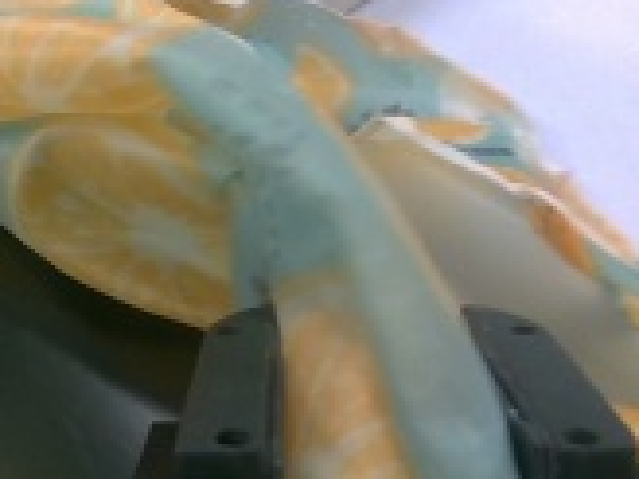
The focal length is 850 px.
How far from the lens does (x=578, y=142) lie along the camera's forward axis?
0.739ft

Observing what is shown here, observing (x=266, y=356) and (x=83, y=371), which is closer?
(x=266, y=356)

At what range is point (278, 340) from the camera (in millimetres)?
94

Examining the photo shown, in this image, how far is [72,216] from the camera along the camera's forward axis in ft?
0.482

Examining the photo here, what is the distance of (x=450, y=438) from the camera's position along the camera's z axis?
80mm

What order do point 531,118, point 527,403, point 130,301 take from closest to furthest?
point 527,403
point 130,301
point 531,118

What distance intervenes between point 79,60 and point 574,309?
8.0 centimetres

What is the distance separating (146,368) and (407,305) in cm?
5.3

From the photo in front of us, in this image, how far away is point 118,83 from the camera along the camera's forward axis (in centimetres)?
11.7

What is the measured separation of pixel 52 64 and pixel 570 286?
0.082m

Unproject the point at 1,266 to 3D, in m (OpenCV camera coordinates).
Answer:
(-0.059, 0.005, 0.156)

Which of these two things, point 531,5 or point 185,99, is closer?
point 185,99

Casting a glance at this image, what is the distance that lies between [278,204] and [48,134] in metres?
0.057

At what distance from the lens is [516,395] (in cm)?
8.2

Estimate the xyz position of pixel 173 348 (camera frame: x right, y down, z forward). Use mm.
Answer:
(-23, 17, 133)

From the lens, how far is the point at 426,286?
0.302 feet

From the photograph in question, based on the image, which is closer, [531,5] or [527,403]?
[527,403]

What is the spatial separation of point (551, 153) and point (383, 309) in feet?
0.484

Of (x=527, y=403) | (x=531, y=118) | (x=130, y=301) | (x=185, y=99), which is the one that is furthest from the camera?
(x=531, y=118)

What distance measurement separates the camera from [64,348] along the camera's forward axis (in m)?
0.134

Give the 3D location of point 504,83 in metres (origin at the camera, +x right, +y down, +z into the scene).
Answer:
(0.052, -0.043, 0.246)

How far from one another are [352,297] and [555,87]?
0.551 feet

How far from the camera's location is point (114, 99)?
0.389ft
